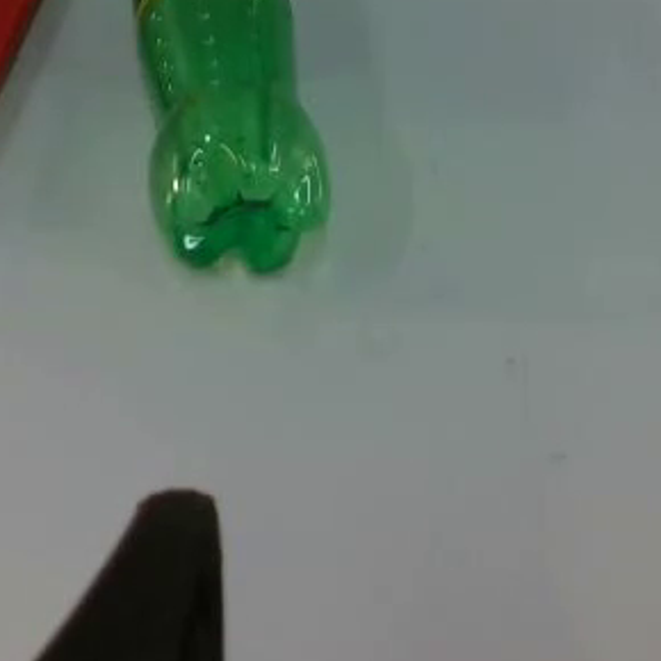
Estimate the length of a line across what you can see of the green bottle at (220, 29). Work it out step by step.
True size ≈ 5.6 cm
Edges: (140, 38), (292, 22)
Apparent size = sqrt((292 - 140)^2 + (38 - 22)^2) = 153 px
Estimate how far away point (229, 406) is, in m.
0.45
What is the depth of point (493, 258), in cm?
49.1
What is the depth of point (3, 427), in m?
0.45
